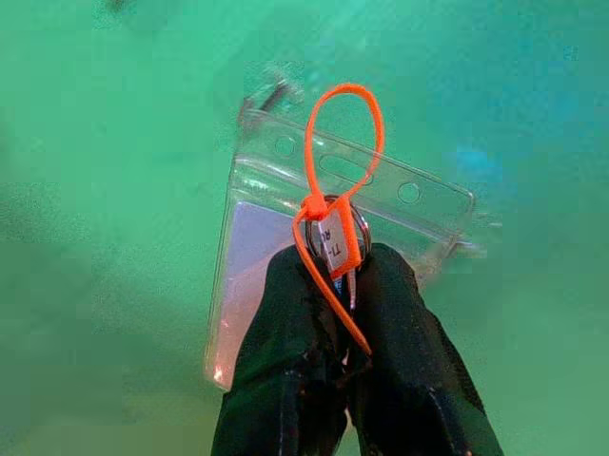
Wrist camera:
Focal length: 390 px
Question: which is nearer, the point at [121, 15] or the point at [243, 390]
Answer: point at [243, 390]

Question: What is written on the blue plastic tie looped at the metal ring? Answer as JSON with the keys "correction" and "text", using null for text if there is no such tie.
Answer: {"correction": "The plastic tie looped at the metal ring is orange, not blue.", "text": null}

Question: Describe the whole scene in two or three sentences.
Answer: Two dark gripper fingers reach in from the bottom of the view and hold a metal ring with an orange plastic tie and a small white label attached. Behind them, a clear plastic holder with holes along its top edge lies on a green surface. The surface looks bluer toward the upper right.

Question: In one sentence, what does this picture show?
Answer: A dark two-fingered gripper is holding a metal ring with an orange tie above a clear plastic holder on a green surface.

Question: How far is the point at [268, 171] located from the point at [336, 237] in centimeters? Digits only.
Answer: 5.8

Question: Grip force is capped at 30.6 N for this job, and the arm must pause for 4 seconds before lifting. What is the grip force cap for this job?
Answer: 30.6 N

Question: What's the camera's distance to the point at [268, 171] in centimeters? Digits only.
Answer: 13.2

